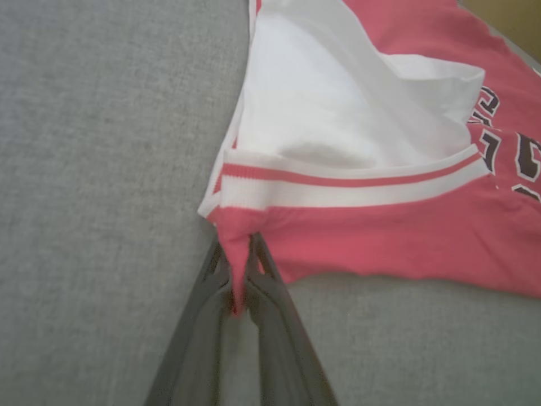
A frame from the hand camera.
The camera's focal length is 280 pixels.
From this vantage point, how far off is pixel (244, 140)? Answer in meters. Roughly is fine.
approximately 0.11 m
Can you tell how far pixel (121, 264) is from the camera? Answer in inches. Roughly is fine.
approximately 3 in
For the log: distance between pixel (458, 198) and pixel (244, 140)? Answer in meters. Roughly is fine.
approximately 0.12 m
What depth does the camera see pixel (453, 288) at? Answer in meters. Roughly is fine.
approximately 0.16 m
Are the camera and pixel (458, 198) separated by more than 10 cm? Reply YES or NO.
YES
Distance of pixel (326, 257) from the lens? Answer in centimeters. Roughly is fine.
approximately 12 cm
